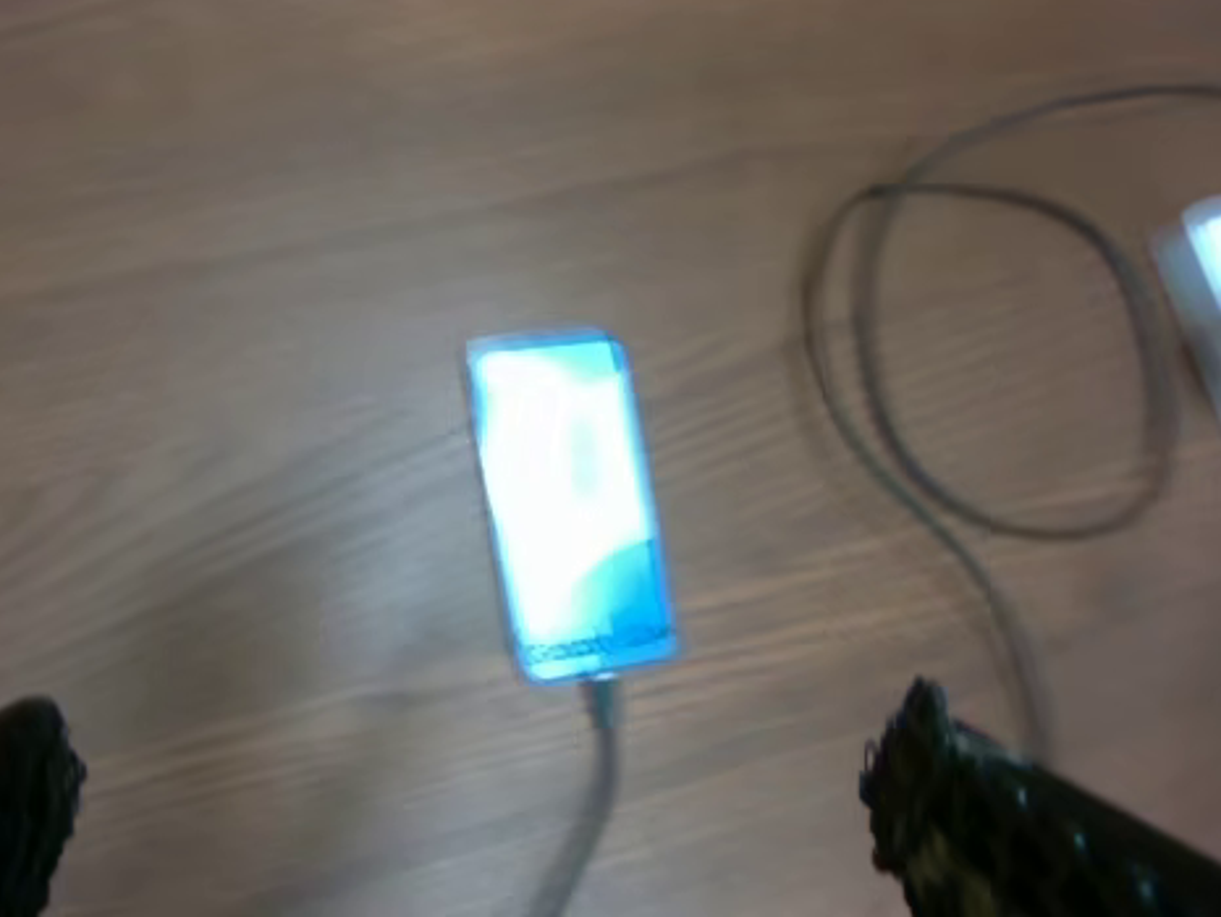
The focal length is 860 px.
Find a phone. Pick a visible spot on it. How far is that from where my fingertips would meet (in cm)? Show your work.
Where the fingertips would meet: pixel (481, 748), depth ≈ 9.5 cm
Phone: pixel (554, 410), depth ≈ 40.9 cm
Forward = object depth − fingertip depth = 40.9 − 9.5 = 31.4 cm
Right of the fingertips ≈ 3.2 cm
Down from the fingertips ≈ -5.1 cm
Distance = √(forward² + right² + down²) = √(31.4² + 3.2² + (-5.1)²) = 32.0 cm
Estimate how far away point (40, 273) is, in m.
0.389
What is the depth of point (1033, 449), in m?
0.461
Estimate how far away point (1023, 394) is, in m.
0.466
